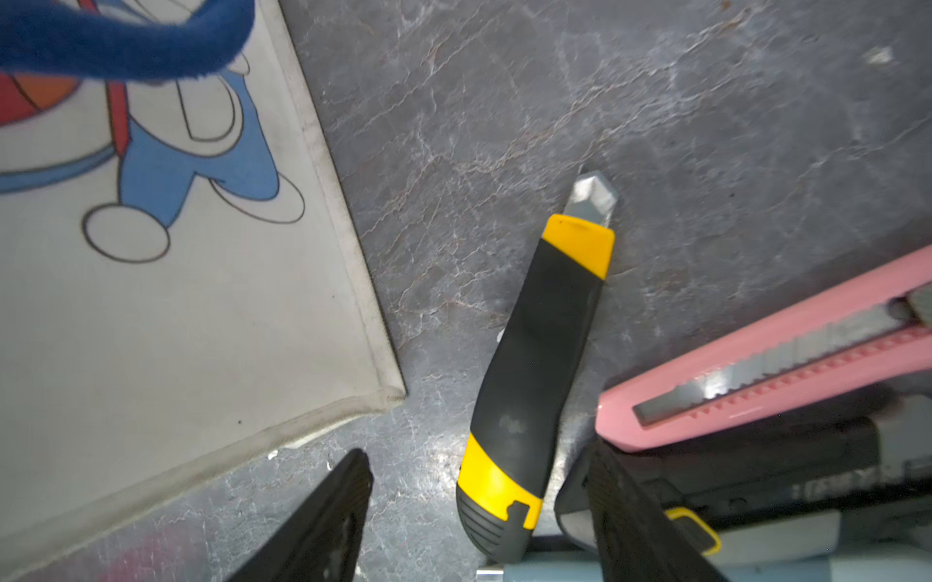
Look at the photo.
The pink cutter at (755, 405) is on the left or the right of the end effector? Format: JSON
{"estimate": "right"}
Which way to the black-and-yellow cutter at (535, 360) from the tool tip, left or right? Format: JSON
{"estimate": "right"}
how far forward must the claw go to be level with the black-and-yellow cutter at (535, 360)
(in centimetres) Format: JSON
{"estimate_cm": 4.9}
